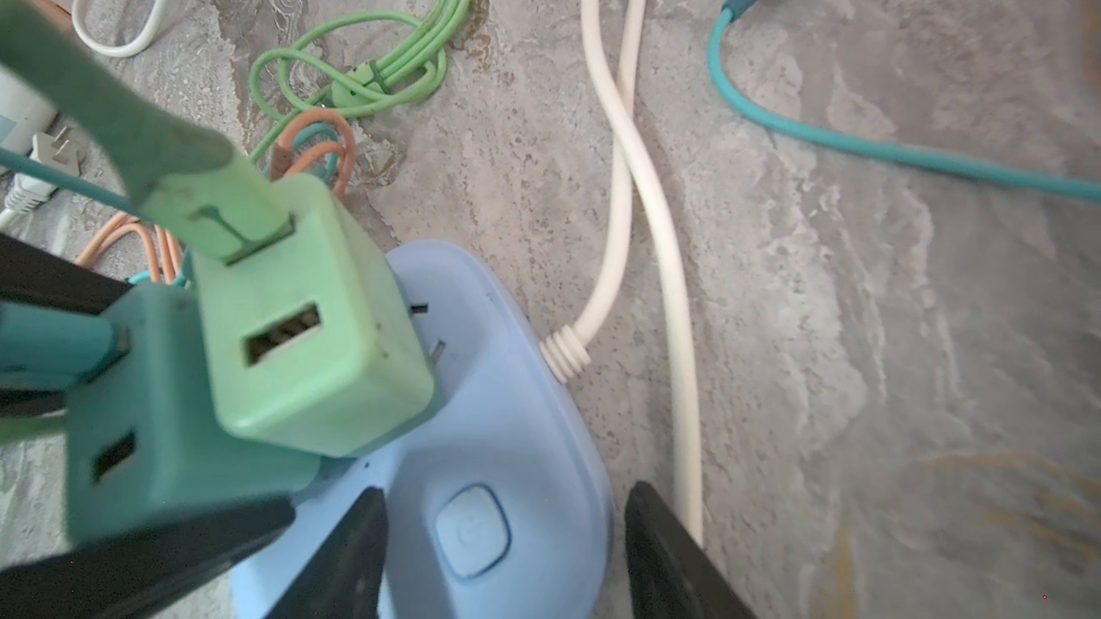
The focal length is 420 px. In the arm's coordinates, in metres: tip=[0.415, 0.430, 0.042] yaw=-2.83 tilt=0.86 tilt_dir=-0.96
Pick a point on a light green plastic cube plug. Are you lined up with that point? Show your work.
Light green plastic cube plug: at (318, 345)
Going straight down, the gripper lands at: (493, 507)
Offset right in the image ≈ -0.009 m
Offset up in the image ≈ 0.026 m
Image right, in the arm's axes = (cos(yaw), sin(yaw)) = (cos(-2.83), sin(-2.83)) = (-0.952, -0.307)
Image up, in the arm's axes = (-sin(yaw), cos(yaw)) = (0.307, -0.952)
Move = offset right × image right + offset up × image up = -0.009 × (-0.952, -0.307) + 0.026 × (0.307, -0.952) = (0.017, -0.022) m
Goal = tip + move = (0.415, 0.430) + (0.017, -0.022) = (0.432, 0.408) m
Length of the move = √(0.017² + (-0.022)²) = 0.028 m
Lined up (within 0.02 m)? 0.028 ≥ 0.02, so no
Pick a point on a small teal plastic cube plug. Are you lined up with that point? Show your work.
Small teal plastic cube plug: at (190, 487)
Going straight down, the gripper lands at: (493, 507)
Offset right in the image ≈ -0.035 m
Offset up in the image ≈ 0.007 m
Image right, in the arm's axes = (cos(yaw), sin(yaw)) = (cos(-2.83), sin(-2.83)) = (-0.952, -0.307)
Image up, in the arm's axes = (-sin(yaw), cos(yaw)) = (0.307, -0.952)
Move = offset right × image right + offset up × image up = -0.035 × (-0.952, -0.307) + 0.007 × (0.307, -0.952) = (0.035, 0.004) m
Goal = tip + move = (0.415, 0.430) + (0.035, 0.004) = (0.450, 0.434) m
Length of the move = √(0.035² + 0.004²) = 0.035 m
Lined up (within 0.02 m)? 0.035 ≥ 0.02, so no
